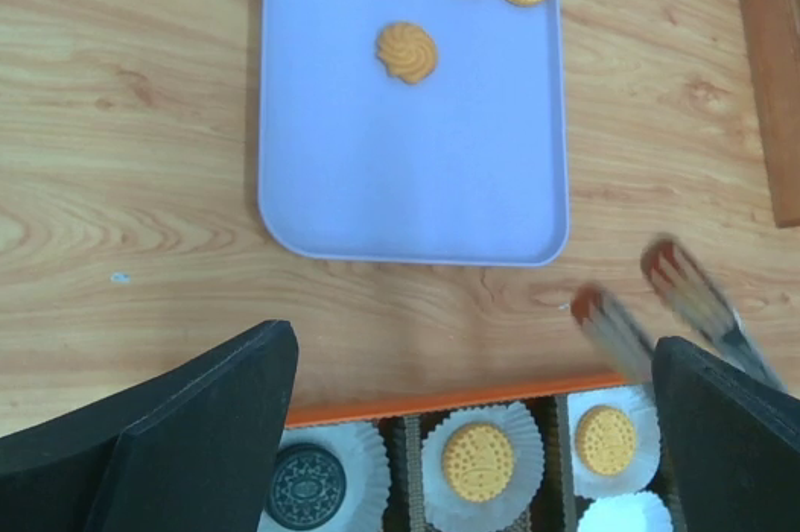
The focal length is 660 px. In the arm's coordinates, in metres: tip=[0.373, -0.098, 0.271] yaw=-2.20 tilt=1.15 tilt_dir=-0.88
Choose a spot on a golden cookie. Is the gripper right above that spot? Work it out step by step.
Golden cookie: at (479, 449)
Where the gripper would land: (250, 372)
Offset right in the picture ≈ 0.143 m
Offset up in the picture ≈ -0.043 m
Picture right, in the arm's axes = (cos(yaw), sin(yaw)) = (cos(-2.20), sin(-2.20)) = (-0.589, -0.808)
Picture up, in the arm's axes = (-sin(yaw), cos(yaw)) = (0.808, -0.589)
Move = offset right × picture right + offset up × picture up = 0.143 × (-0.589, -0.808) + (-0.043) × (0.808, -0.589) = (-0.119, -0.090) m
Target = tip + move = (0.373, -0.098) + (-0.119, -0.090) = (0.254, -0.188) m
Length of the move = √((-0.119)² + (-0.090)²) = 0.149 m
Lined up (within 0.02 m)? 0.149 ≥ 0.02, so no
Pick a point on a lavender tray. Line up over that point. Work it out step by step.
Lavender tray: at (412, 174)
Where the gripper would land: (250, 372)
Offset right in the picture ≈ 0.092 m
Offset up in the picture ≈ 0.132 m
Picture right, in the arm's axes = (cos(yaw), sin(yaw)) = (cos(-2.20), sin(-2.20)) = (-0.589, -0.808)
Picture up, in the arm's axes = (-sin(yaw), cos(yaw)) = (0.808, -0.589)
Move = offset right × picture right + offset up × picture up = 0.092 × (-0.589, -0.808) + 0.132 × (0.808, -0.589) = (0.052, -0.152) m
Target = tip + move = (0.373, -0.098) + (0.052, -0.152) = (0.425, -0.250) m
Length of the move = √(0.052² + (-0.152)²) = 0.161 m
Already lined up (within 0.02 m)? 0.161 ≥ 0.02, so no
